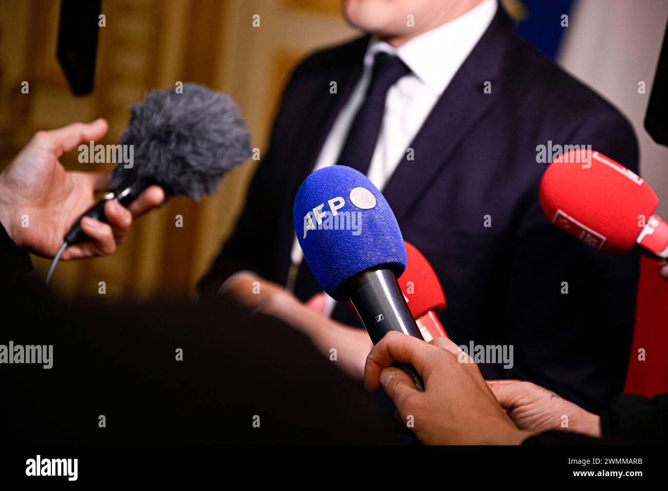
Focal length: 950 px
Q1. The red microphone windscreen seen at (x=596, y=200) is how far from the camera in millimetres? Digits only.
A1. 896

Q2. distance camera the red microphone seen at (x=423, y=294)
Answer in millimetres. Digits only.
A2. 906

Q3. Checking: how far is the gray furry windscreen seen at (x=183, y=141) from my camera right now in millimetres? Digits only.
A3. 1008

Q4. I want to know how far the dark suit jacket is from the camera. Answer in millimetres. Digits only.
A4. 1067

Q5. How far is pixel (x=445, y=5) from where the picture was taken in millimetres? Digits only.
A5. 1146

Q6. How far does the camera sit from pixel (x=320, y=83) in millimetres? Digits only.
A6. 1306

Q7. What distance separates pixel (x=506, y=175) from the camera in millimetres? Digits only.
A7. 1070

